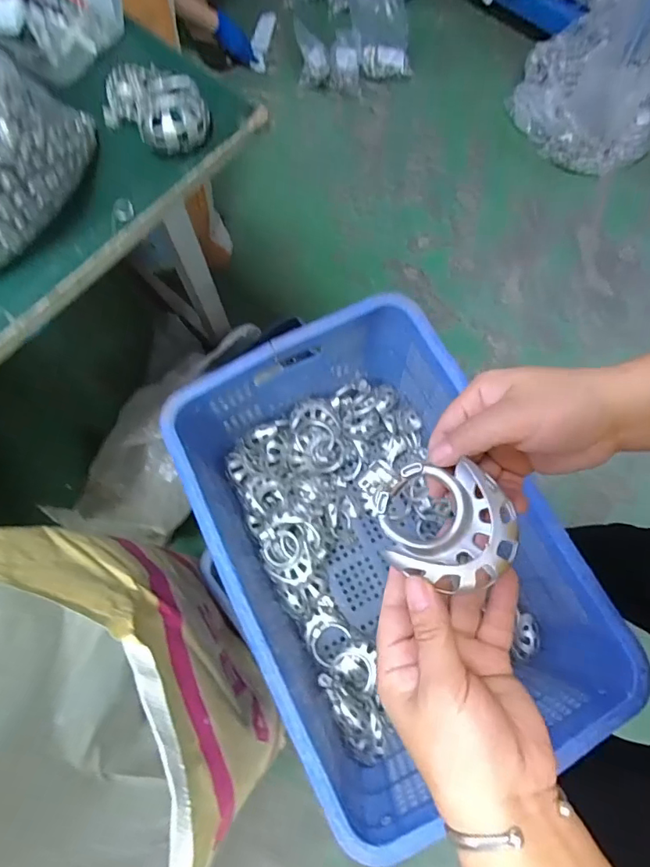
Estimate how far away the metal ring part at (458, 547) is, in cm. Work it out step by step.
Opposite edges: (379, 524), (518, 524)
Physical size ≈ 7.6 cm
Size in the image = 518 − 379 = 139 px
Focal length ≈ 490 px
Depth = focal length × physical size / size in the image = 490 × 7.6 / 139 = 26.8 cm
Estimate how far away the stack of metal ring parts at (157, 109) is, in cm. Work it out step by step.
Opposite edges: (102, 110), (210, 111)
Physical size ≈ 11.0 cm
Size in the image = √((210 − 102)² + (111 − 110)²) = 108 px
Depth = focal length × physical size / size in the image = 490 × 11.0 / 108 = 49.9 cm
